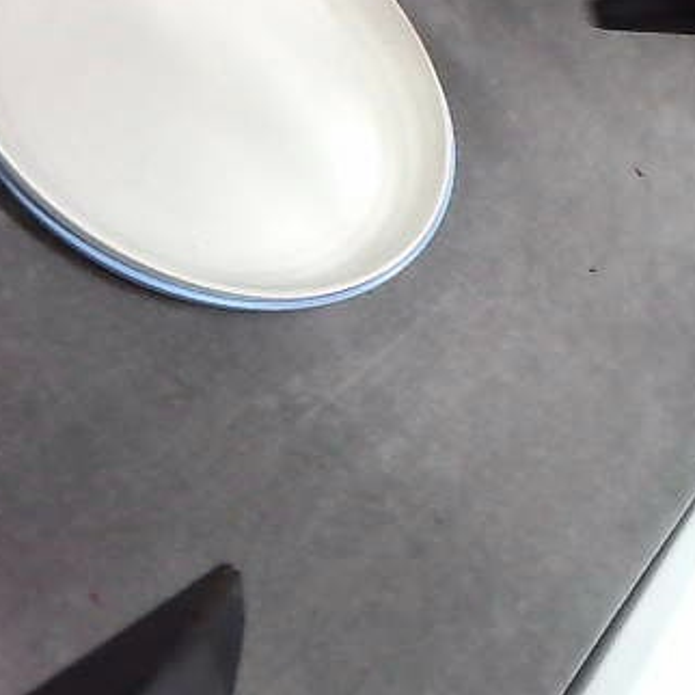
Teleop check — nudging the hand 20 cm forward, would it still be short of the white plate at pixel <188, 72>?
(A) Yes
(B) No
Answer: (A) Yes
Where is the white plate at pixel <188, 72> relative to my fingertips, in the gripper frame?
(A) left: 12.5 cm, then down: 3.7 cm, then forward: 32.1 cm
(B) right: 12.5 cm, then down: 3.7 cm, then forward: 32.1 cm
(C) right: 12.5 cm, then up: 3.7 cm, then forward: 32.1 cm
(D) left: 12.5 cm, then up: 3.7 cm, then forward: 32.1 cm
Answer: (D) left: 12.5 cm, then up: 3.7 cm, then forward: 32.1 cm
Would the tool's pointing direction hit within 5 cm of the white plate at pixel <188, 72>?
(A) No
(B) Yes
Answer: (A) No
